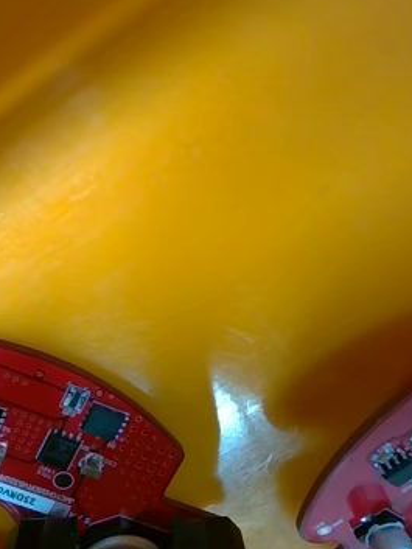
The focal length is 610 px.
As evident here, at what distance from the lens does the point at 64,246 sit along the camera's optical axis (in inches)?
3.25

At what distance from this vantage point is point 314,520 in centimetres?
9.8

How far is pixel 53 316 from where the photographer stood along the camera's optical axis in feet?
0.289

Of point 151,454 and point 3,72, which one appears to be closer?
point 3,72

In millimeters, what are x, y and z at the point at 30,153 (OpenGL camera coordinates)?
(-22, 15, -75)

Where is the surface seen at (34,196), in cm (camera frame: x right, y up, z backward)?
(-2.2, 1.0, -7.8)

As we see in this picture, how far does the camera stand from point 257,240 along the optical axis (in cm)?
8.6

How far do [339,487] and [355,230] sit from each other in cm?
3.8

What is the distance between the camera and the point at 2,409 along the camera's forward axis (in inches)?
3.69

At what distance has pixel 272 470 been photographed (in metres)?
0.109

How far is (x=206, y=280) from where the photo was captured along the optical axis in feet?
0.290

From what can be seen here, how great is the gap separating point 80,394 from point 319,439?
4.1 cm

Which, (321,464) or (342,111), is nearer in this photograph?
(342,111)

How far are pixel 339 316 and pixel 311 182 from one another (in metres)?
0.023

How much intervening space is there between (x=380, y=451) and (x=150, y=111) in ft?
0.188

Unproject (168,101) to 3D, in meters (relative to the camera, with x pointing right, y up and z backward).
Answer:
(-0.005, 0.021, -0.074)

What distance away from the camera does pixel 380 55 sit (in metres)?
0.075

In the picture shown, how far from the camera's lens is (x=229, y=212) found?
0.083 metres

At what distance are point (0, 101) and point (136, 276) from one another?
0.030 metres

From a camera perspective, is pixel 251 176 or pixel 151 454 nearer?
pixel 251 176

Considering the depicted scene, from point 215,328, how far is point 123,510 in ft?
0.129
